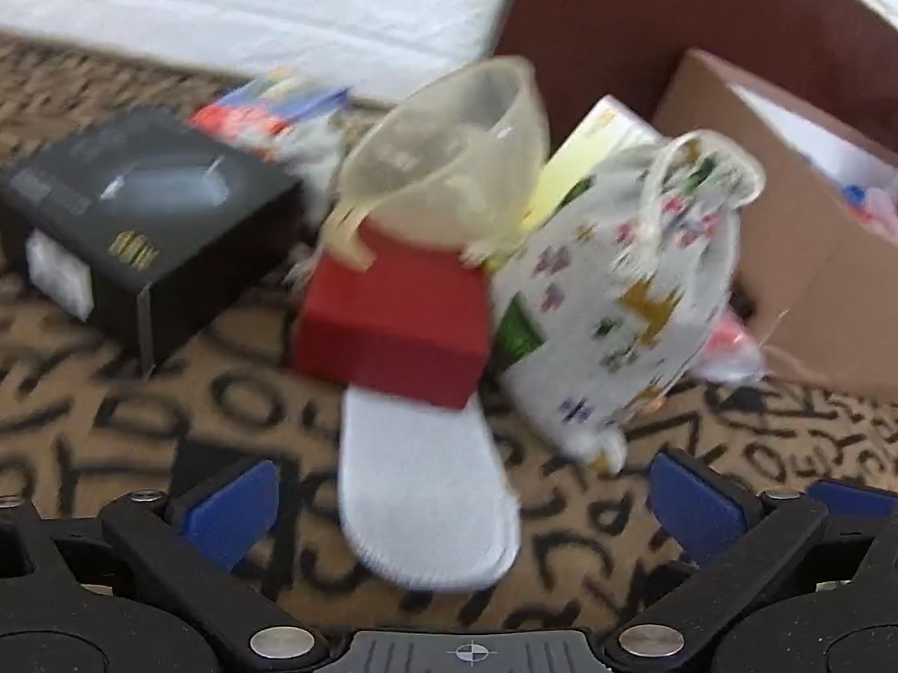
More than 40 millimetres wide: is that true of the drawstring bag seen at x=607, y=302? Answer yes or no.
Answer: yes
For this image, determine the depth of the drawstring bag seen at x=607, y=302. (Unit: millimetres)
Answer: 215
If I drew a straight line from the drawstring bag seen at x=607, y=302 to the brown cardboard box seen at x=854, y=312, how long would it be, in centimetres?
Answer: 21.6
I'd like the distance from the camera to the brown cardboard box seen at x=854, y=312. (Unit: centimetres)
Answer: 32.7
